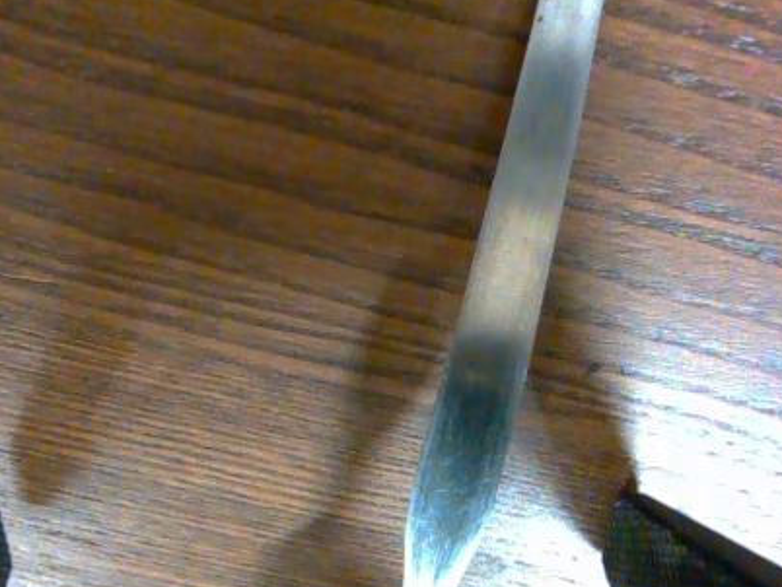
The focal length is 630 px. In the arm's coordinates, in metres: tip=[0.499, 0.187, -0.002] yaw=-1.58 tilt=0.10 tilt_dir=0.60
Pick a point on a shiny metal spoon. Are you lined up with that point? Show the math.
Shiny metal spoon: at (493, 343)
Going straight down, the gripper lands at: (307, 511)
Gap right in the picture ≈ 0.024 m
Gap up in the picture ≈ 0.035 m
Picture right, in the arm's axes = (cos(yaw), sin(yaw)) = (cos(-1.58), sin(-1.58)) = (-0.009, -1.000)
Picture up, in the arm's axes = (-sin(yaw), cos(yaw)) = (1.000, -0.009)
Move = gap right × picture right + gap up × picture up = 0.024 × (-0.009, -1.000) + 0.035 × (1.000, -0.009) = (0.035, -0.024) m
Goal = tip + move = (0.499, 0.187) + (0.035, -0.024) = (0.534, 0.163) m
Distance to move = √(0.035² + (-0.024)²) = 0.042 m
Lined up (within 0.02 m)? 0.042 ≥ 0.02, so no
